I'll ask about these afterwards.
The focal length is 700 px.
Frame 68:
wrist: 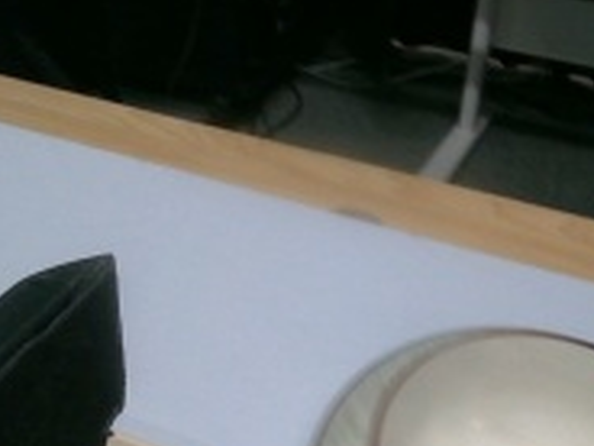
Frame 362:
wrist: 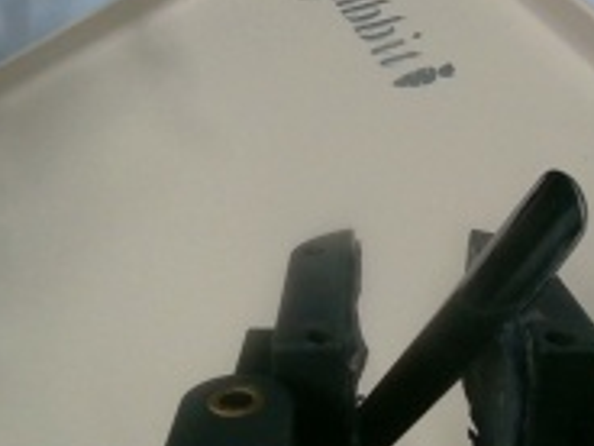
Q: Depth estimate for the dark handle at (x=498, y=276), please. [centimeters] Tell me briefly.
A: I'd say 7.0 centimeters.
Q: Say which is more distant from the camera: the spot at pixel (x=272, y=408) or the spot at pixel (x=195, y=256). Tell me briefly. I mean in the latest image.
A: The spot at pixel (x=195, y=256) sits farther back.
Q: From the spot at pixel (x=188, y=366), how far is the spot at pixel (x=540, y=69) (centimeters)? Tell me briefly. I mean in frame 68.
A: Best guess: 203.9 centimeters.
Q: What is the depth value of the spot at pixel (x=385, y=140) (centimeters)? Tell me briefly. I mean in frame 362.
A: The spot at pixel (x=385, y=140) sits about 21.9 centimeters away.
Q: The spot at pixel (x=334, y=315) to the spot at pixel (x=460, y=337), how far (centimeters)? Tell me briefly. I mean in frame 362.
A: About 1.5 centimeters.
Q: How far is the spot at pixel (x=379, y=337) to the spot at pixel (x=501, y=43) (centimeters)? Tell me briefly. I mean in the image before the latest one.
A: roughly 150.3 centimeters
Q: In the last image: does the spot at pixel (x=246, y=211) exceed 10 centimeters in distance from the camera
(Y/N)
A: Y.
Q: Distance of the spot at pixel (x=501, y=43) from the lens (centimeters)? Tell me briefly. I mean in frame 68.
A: It's about 170.4 centimeters away.
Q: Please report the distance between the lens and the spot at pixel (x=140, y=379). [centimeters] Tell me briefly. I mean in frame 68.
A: Its depth is about 33.8 centimeters.
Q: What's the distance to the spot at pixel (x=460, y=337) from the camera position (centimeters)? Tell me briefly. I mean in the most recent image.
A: Looks like 7.3 centimeters.
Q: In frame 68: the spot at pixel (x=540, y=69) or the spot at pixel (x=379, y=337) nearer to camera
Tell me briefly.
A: The nearer one is the spot at pixel (x=379, y=337).
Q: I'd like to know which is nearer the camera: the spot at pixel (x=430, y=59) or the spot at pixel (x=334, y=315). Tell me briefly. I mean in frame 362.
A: The closer one is the spot at pixel (x=334, y=315).
